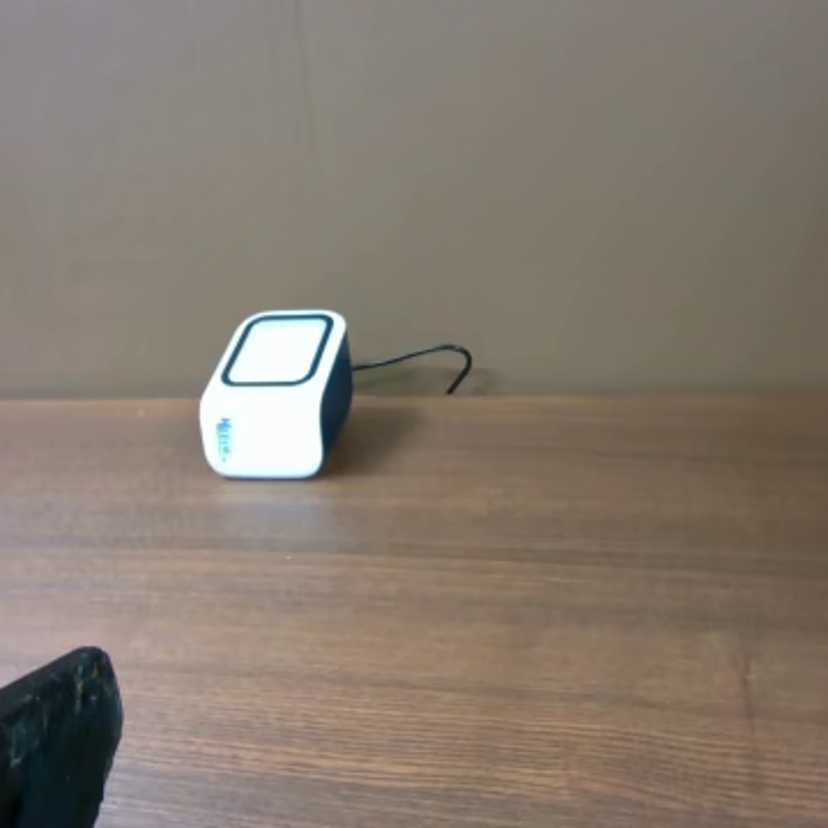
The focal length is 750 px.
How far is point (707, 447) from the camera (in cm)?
52.7
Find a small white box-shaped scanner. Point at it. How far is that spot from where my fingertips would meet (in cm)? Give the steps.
Where the fingertips would meet: at (476, 685), depth ≈ 9.5 cm
Small white box-shaped scanner: at (279, 394), depth ≈ 51.4 cm
Forward = object depth - fingertip depth = 51.4 - 9.5 = 41.9 cm
Right of the fingertips ≈ -13.7 cm
Down from the fingertips ≈ -4.7 cm
Straight-line distance = √(forward² + right² + down²) = √(41.9² + (-13.7)² + (-4.7)²) = 44.3 cm
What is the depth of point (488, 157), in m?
0.568
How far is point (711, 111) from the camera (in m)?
0.532
